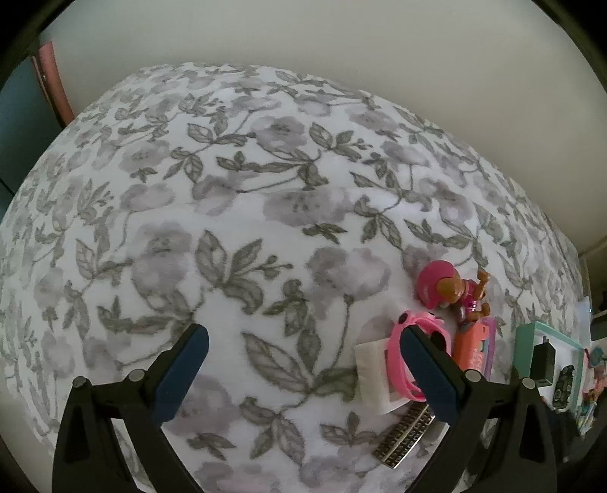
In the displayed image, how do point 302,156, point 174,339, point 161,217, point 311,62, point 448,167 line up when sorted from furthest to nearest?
point 311,62 → point 448,167 → point 302,156 → point 161,217 → point 174,339

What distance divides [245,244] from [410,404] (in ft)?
0.612

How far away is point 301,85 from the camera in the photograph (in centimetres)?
29.4

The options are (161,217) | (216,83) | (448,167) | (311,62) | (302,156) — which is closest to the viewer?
(161,217)

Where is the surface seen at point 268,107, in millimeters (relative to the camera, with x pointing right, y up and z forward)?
(-46, 204, 259)

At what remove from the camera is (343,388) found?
0.490 feet

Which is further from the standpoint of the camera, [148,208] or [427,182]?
[427,182]

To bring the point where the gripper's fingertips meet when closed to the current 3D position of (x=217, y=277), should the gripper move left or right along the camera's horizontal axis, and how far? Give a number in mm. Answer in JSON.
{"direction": "left", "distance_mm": 64}

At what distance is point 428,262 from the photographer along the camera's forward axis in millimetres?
196

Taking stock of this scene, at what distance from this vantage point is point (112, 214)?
175 millimetres

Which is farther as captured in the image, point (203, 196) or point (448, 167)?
point (448, 167)

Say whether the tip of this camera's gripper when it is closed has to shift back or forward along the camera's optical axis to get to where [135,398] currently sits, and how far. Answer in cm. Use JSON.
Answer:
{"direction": "back", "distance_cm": 7.9}

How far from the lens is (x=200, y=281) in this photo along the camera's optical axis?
166mm

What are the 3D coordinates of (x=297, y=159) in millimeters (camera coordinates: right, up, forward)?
(-5, 104, 224)

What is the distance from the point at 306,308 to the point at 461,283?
128mm

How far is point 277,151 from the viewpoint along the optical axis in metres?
0.226

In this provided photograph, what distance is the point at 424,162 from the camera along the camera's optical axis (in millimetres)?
252

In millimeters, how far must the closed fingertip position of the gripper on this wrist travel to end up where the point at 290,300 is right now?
40

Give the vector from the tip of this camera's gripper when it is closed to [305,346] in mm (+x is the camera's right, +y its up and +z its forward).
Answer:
(2, -26, 28)

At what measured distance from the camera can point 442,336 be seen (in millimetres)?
134

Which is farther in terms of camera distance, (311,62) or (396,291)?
(311,62)

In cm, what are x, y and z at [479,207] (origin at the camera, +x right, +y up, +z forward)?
(21.4, 6.5, 21.7)

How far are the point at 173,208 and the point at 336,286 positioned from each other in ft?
0.517

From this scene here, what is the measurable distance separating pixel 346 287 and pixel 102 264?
0.726 ft

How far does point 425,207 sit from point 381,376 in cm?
17.1

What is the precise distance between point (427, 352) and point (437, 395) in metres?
0.019

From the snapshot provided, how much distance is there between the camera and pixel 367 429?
0.138m
